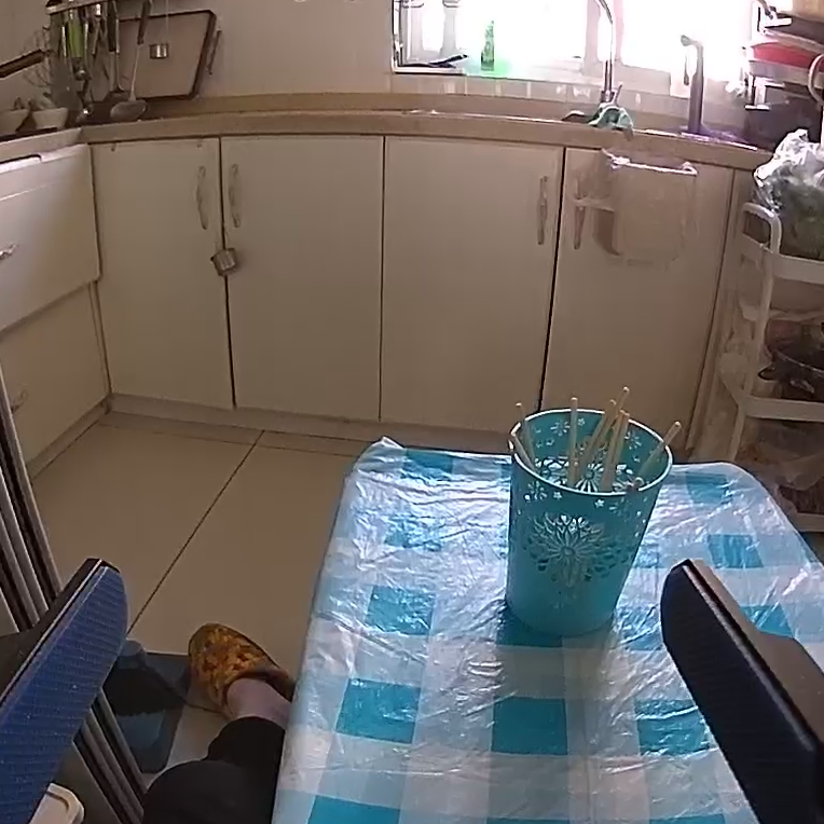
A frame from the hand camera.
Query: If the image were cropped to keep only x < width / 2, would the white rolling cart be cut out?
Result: yes
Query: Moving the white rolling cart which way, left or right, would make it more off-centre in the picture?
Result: right
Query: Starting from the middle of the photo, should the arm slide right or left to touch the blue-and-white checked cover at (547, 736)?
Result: right
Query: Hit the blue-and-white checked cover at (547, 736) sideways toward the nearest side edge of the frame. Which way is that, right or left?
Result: right
